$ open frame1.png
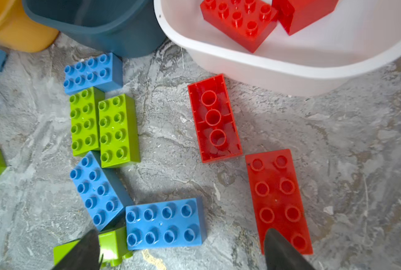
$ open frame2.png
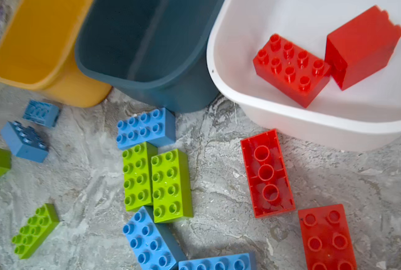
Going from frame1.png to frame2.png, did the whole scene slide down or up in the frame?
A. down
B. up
A
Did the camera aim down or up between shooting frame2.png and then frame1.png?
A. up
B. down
B
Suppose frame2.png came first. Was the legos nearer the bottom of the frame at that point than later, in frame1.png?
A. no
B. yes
B
